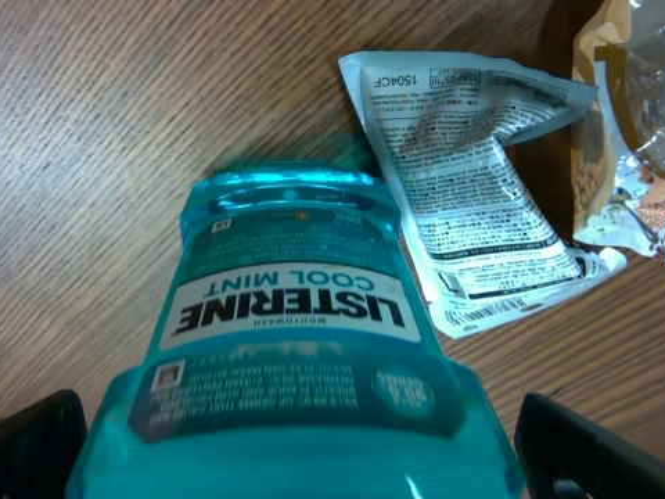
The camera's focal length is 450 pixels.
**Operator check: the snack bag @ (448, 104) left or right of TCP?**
right

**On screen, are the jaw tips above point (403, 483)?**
yes

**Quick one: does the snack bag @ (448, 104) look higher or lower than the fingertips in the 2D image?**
higher

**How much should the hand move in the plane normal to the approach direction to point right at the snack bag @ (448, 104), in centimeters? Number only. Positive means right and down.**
[4.7, -5.3]

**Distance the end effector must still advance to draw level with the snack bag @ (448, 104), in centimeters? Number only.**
7.9

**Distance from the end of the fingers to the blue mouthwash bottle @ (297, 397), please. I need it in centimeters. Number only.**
2.2

